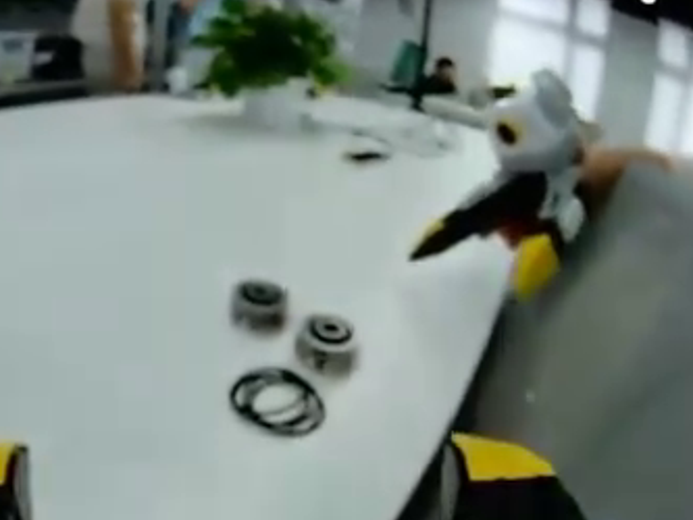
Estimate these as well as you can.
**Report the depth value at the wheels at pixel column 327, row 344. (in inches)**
In this image, the depth of the wheels at pixel column 327, row 344 is roughly 10.9 inches.

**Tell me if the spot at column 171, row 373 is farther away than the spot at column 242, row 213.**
Nope.

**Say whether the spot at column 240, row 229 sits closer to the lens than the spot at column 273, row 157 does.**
Yep.

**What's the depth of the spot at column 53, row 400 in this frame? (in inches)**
The camera sees the spot at column 53, row 400 at a depth of 7.6 inches.

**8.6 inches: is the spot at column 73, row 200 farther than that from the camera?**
Yep.

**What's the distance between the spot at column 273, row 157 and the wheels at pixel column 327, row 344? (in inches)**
From the spot at column 273, row 157 to the wheels at pixel column 327, row 344 it is 21.1 inches.

